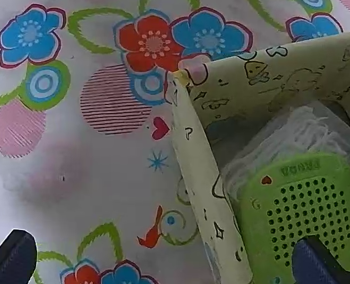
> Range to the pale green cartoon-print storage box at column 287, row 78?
17.0 cm
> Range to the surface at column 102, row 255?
21.4 cm
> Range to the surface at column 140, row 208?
22.5 cm
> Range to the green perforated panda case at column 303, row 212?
15.4 cm
